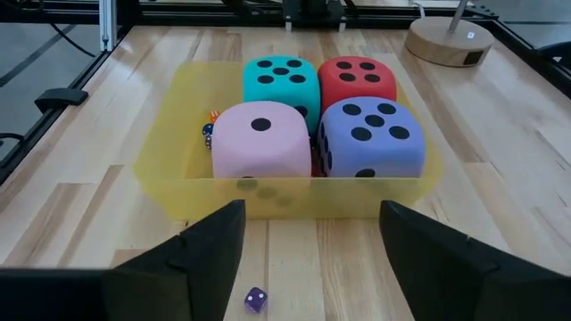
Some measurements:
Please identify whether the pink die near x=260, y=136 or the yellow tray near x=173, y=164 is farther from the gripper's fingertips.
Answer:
The yellow tray
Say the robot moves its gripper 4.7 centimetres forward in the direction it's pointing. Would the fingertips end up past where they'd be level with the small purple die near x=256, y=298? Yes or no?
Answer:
No
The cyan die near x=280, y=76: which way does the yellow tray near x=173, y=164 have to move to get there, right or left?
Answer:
Right
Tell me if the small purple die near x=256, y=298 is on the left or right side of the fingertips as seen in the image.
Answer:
Left
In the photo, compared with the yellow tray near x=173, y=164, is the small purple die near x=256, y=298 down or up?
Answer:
Down
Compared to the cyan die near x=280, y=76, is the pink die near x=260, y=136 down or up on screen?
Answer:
Down
